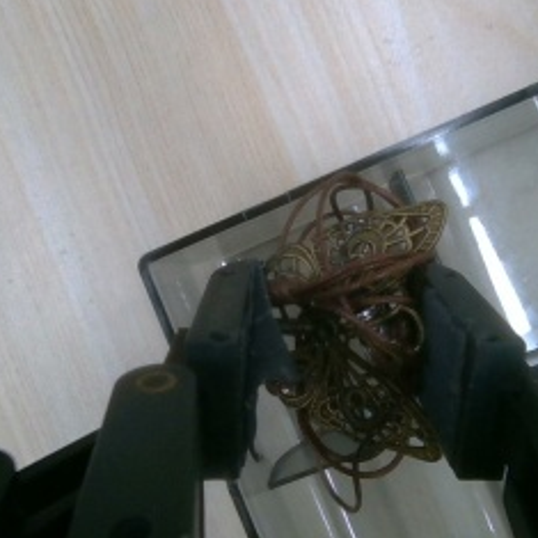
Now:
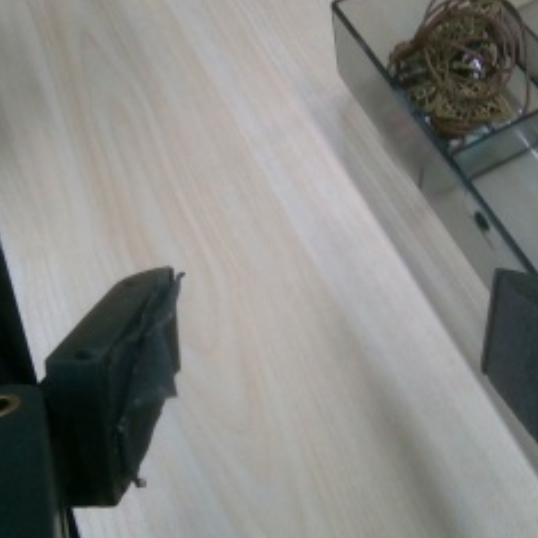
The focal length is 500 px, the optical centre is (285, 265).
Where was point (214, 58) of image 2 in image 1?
[35, 168]
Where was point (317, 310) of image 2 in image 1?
out of view
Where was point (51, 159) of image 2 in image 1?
out of view
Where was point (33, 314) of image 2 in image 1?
out of view
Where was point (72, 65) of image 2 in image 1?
out of view
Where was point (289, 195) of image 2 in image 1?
hidden
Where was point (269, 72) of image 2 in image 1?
[109, 207]
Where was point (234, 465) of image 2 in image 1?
out of view
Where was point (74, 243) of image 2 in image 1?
out of view
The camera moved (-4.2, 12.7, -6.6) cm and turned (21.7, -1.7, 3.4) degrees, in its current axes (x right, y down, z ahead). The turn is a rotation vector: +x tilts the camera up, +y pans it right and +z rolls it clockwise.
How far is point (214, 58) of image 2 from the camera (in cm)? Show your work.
Match in image 1: (35, 168)
Lens distortion: small
Corrected for the turn = (35, 168) rotated by (-21.7, 1.7, -3.4) degrees = (53, 374)
Parallax in y = 374 − 58 = 316 px
Pixels from centre = 374 − 265 = 109 px
Depth = (focal length × move down − pixels from centre × move ahead) / parallax = (500 × 12.7 − 109 × (-6.6)) / 316 = (6350 − (-719.4)) / 316 = 7069.4 / 316 = 22.4 cm
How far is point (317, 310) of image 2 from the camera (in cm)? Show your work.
Match in image 1: out of view, so can't triangulate
Estimated depth ≈ 17.6 cm
